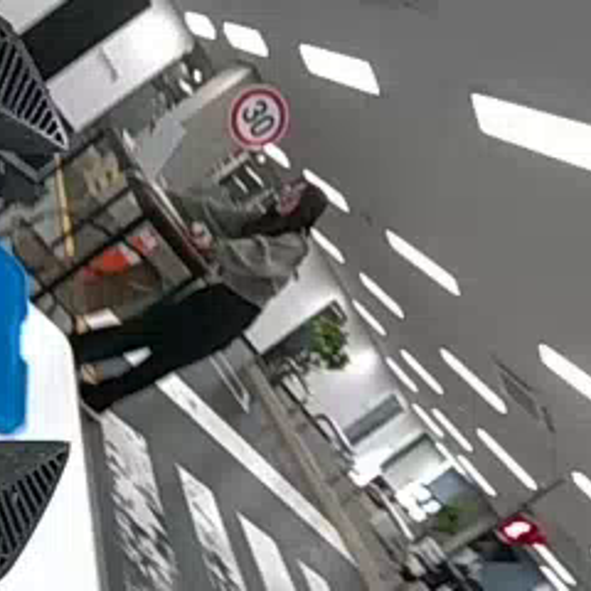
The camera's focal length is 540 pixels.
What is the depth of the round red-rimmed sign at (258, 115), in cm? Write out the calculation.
True span ≈ 44.3 cm
Opposite edges: (230, 115), (289, 115)
Span in pixels = 289 − 230 = 59 px
Depth = focal length × true span ÷ span in pixels = 540 × 44.3 ÷ 59 = 405.5 cm
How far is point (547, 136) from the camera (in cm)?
262.9
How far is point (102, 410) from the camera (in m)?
2.843
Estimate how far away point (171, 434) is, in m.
3.585
